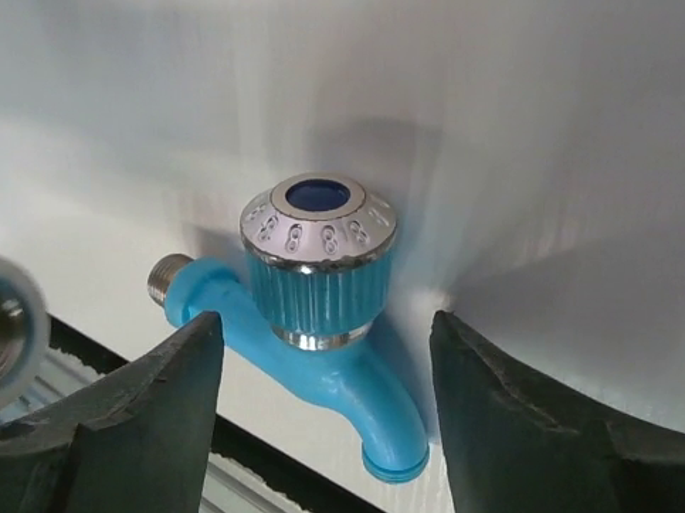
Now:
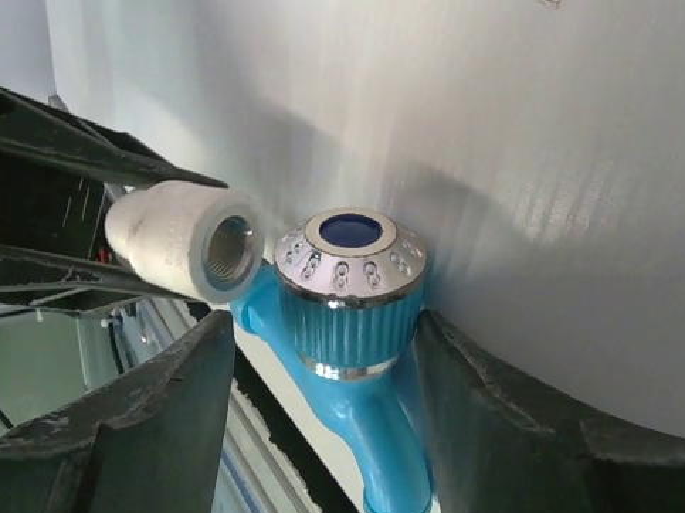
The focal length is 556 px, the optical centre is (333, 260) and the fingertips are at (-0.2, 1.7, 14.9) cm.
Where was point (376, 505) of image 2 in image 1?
[378, 458]
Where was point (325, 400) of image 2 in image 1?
[311, 373]
